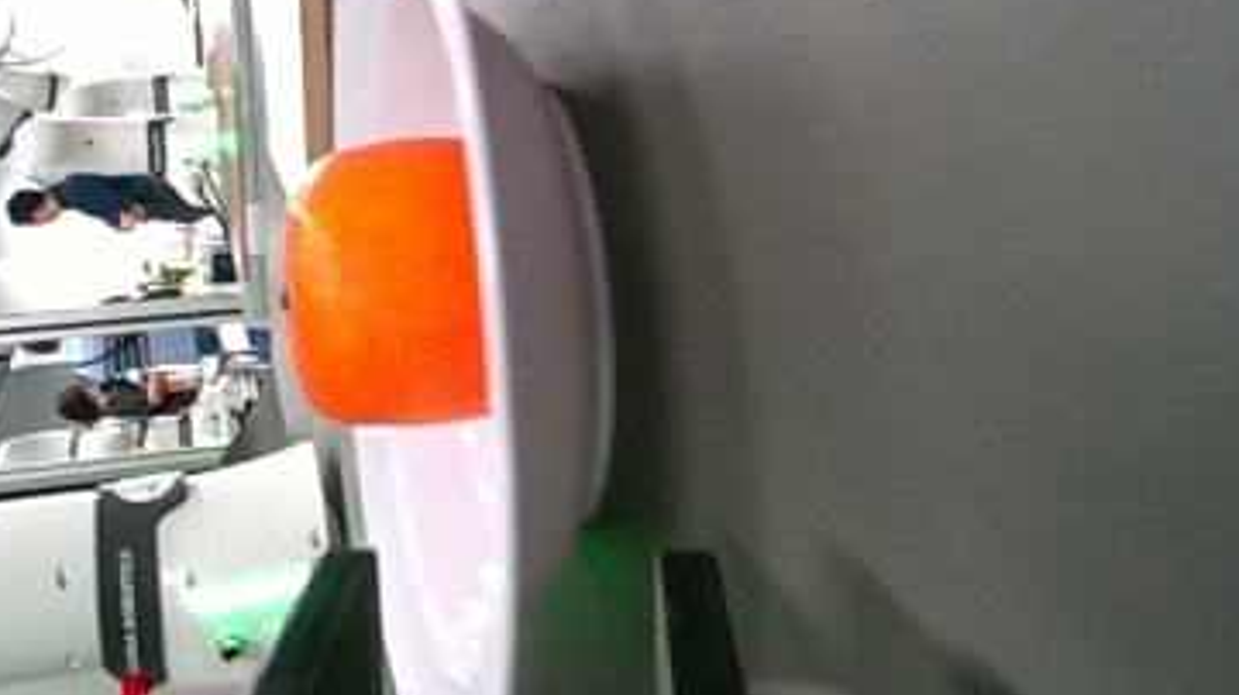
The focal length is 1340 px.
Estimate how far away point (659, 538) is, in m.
0.24
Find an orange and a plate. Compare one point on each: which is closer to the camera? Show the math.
Orange: at (380, 239), depth ≈ 28.1 cm
Plate: at (517, 483), depth ≈ 21.2 cm
Compare the depths: 21.2 < 28.1
Answer: plate
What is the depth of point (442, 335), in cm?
28.0
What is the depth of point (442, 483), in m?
0.35
